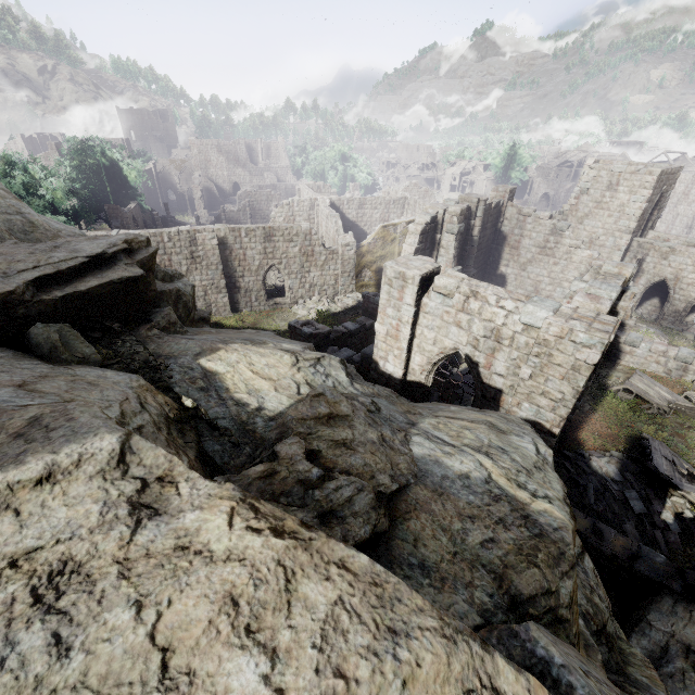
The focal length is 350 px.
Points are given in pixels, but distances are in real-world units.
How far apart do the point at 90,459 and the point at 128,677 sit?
3.92ft

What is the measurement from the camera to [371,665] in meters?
1.49

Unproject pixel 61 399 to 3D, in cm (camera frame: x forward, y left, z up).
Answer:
(392, 322, -58)

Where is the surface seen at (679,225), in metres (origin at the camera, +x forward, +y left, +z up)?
(46.22, -44.12, 16.25)

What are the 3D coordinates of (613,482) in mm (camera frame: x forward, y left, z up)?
(12211, -9330, -4751)

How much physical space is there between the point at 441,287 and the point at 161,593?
9.37 metres

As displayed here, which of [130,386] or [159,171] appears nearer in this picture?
[130,386]

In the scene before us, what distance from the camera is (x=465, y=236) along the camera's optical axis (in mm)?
23047

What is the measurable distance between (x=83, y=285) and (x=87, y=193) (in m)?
43.4

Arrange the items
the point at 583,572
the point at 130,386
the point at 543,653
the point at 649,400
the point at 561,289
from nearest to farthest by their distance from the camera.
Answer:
the point at 543,653 → the point at 130,386 → the point at 583,572 → the point at 649,400 → the point at 561,289

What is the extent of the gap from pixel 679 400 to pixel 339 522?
20644 millimetres

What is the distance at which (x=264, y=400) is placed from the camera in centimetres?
594

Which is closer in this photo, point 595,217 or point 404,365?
point 404,365

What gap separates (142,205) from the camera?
42.0m

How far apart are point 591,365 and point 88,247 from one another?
11.6 meters

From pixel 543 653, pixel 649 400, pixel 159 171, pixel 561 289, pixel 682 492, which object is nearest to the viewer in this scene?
pixel 543 653

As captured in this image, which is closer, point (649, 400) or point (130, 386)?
point (130, 386)

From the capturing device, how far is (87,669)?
1389 millimetres

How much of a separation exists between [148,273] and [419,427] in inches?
323

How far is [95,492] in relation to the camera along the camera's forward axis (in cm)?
203

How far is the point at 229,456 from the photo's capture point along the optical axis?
487 centimetres

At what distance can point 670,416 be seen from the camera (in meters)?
16.0

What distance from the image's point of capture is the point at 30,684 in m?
1.36
